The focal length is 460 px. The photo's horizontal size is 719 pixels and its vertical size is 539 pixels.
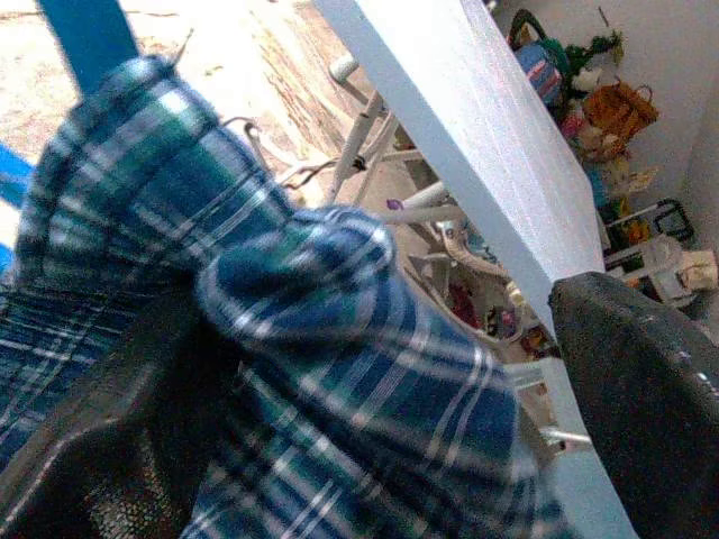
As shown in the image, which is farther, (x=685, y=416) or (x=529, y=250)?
(x=529, y=250)

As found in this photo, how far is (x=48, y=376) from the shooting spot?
0.095m

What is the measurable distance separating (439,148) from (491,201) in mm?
86

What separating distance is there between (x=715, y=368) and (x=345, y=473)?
0.218ft

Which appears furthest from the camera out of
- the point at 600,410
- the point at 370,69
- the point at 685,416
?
the point at 370,69

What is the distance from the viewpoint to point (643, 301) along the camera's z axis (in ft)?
0.252

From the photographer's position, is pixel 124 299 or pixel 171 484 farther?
pixel 124 299

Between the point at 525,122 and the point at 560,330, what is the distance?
33.71 inches

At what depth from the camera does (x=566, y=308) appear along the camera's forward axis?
9.5cm

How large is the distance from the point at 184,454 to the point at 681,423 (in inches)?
2.77

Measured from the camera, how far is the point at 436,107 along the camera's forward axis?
1.665ft

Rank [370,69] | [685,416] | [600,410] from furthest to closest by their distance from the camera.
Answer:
[370,69], [600,410], [685,416]

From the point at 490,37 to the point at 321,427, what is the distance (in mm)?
994

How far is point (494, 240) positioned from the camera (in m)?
0.547

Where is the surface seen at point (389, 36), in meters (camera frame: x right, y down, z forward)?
(0.032, -0.244, 0.484)

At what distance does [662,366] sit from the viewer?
65mm

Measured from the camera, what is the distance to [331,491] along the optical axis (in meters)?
0.094

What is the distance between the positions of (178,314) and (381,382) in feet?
0.127

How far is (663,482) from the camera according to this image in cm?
6.5

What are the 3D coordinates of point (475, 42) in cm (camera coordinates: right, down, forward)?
(21.7, -41.5, 84.1)

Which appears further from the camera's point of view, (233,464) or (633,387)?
(233,464)

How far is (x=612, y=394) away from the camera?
0.255 feet

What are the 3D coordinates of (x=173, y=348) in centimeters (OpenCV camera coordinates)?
(-2.8, 1.3, 6.8)
